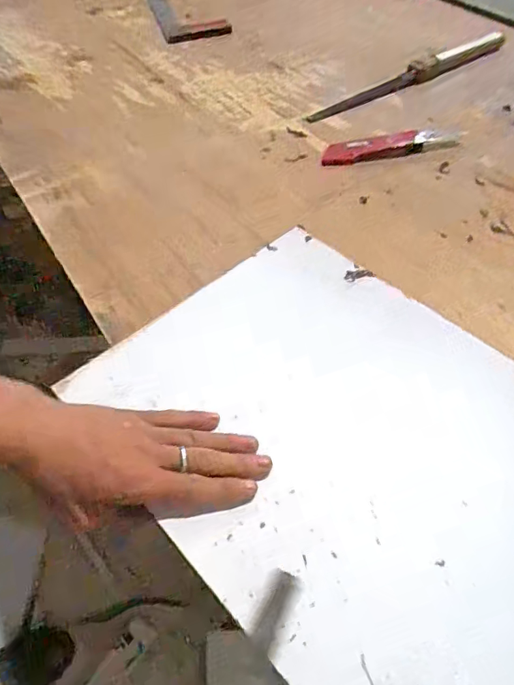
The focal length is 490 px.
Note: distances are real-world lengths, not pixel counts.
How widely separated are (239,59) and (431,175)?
0.44 meters

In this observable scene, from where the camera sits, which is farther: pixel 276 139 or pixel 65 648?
pixel 65 648

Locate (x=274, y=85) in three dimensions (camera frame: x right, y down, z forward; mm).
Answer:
(28, -410, 772)

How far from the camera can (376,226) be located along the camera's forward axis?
568mm

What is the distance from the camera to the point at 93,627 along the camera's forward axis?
0.99 metres

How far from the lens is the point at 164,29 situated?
2.979ft

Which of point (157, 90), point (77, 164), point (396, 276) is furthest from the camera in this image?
point (157, 90)

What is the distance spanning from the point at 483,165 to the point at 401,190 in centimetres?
11.2

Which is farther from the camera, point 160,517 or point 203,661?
point 203,661

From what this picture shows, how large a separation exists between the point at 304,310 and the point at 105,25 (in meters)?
0.82

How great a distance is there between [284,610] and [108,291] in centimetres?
38.5

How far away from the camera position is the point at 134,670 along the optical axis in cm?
94.4

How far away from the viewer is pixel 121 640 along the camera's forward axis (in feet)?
3.21

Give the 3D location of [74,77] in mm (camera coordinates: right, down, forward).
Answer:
(-309, -449, 823)

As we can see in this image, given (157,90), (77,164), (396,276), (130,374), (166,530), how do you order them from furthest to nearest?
1. (157,90)
2. (77,164)
3. (396,276)
4. (130,374)
5. (166,530)

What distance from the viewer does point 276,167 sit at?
0.65m

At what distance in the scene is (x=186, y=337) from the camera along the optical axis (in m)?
0.46

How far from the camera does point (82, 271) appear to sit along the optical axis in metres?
0.56

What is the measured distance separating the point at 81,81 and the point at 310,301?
63.5 centimetres

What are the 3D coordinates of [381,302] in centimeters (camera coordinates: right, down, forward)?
(12.2, -3.9, 47.6)

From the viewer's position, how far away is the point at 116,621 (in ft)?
3.29

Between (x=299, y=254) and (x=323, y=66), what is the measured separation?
45.8 cm

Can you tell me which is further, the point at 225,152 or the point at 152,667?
the point at 152,667
